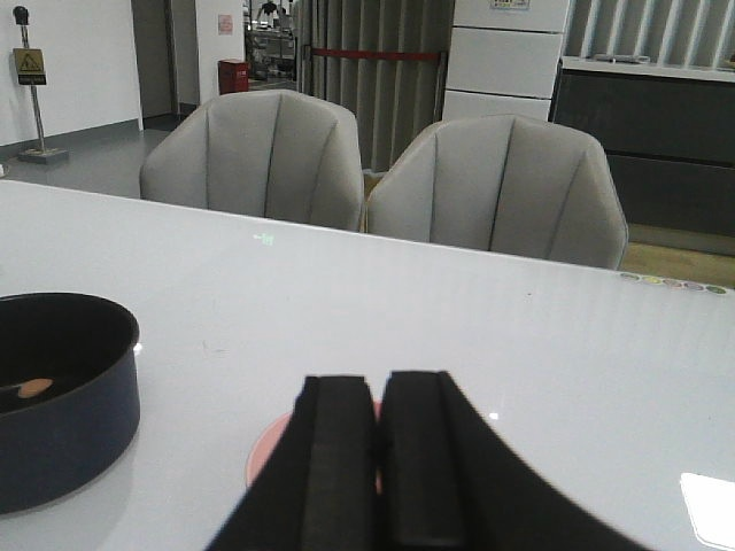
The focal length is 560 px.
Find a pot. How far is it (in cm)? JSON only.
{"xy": [59, 436], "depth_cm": 36.9}
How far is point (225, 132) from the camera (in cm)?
124.1
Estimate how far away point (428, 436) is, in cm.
9.5
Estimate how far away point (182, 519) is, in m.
0.39
